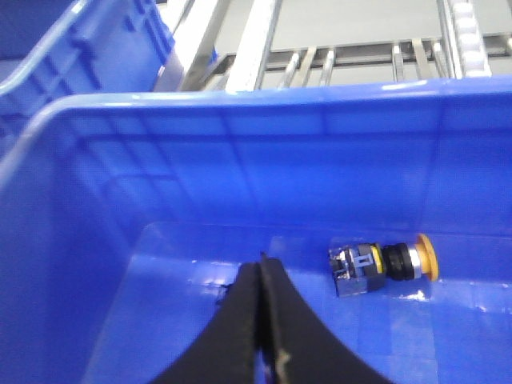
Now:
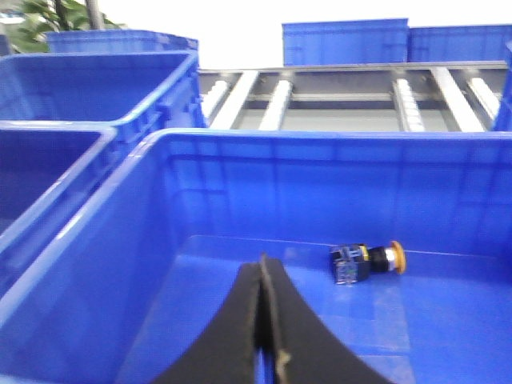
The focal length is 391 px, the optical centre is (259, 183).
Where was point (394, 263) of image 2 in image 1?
[422, 269]
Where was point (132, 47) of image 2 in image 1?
out of view
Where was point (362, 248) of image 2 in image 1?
[375, 251]
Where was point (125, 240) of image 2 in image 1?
[19, 294]
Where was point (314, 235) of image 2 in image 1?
[307, 220]
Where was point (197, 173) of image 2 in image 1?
[127, 156]
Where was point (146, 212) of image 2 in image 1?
[54, 234]
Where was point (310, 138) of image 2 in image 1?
[281, 103]
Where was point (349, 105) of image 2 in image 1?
out of view
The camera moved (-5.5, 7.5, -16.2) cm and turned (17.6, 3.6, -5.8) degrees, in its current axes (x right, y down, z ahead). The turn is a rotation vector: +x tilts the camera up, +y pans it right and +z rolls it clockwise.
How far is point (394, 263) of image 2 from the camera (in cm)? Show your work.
Same point in image 1: (422, 269)
Lens distortion: small
With the camera's turn undone = (422, 269) rotated by (-17.6, -3.6, 5.8) degrees = (396, 422)
Disparity in y = 422 - 263 = 159 px
Pixels from centre = 422 - 183 = 239 px
Depth = (focal length · move down - pixels from centre · move ahead) / disparity = (391 · 7.5 - 239 · (-16.2)) / 159 = (2932.5 - (-3871.8)) / 159 = 6804.3 / 159 = 42.8 cm
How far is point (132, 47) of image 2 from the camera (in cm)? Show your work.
Same point in image 1: out of view, so can't triangulate
Estimated depth ≈ 141.6 cm
